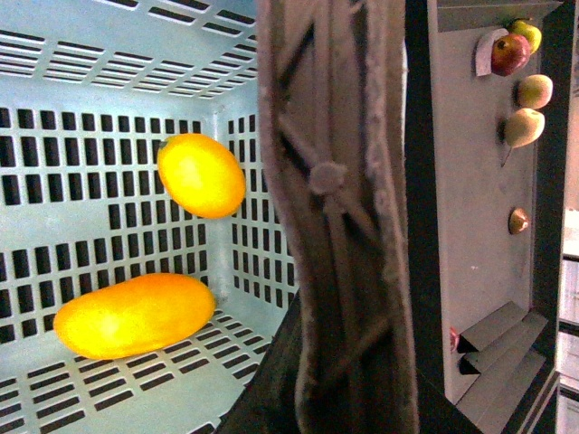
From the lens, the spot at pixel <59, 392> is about 26.3 cm away.
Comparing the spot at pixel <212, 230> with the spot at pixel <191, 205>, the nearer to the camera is the spot at pixel <191, 205>.
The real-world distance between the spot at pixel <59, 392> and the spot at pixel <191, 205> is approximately 17.1 cm.
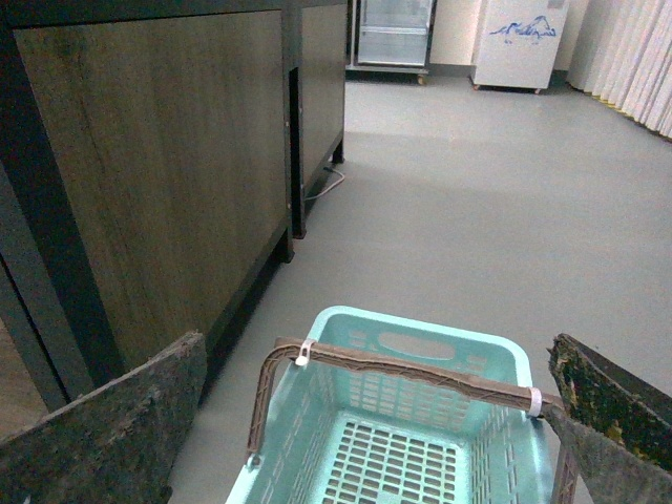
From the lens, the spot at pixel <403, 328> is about 58.8 cm away.
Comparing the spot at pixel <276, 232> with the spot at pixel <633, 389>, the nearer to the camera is the spot at pixel <633, 389>.
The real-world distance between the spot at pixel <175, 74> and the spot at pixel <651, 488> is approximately 52.7 cm.
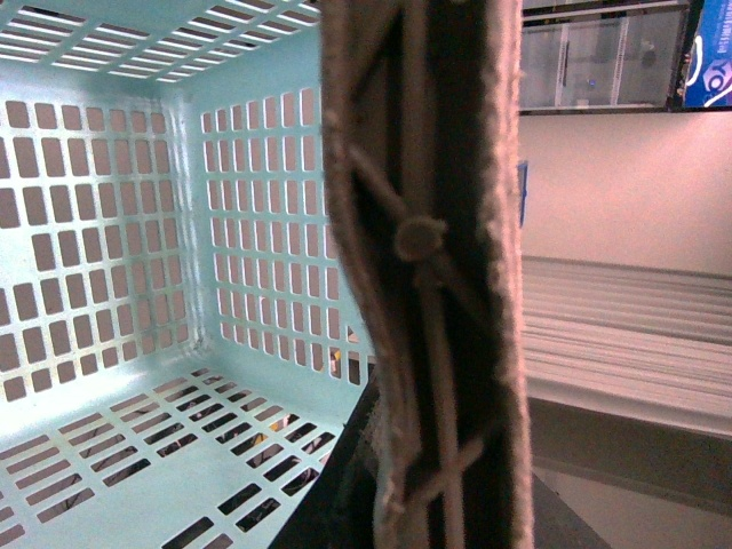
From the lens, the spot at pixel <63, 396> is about 28.7 cm away.
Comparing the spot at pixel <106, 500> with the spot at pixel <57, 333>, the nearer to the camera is the spot at pixel <106, 500>.
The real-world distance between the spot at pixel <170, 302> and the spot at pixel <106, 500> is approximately 14.2 cm.
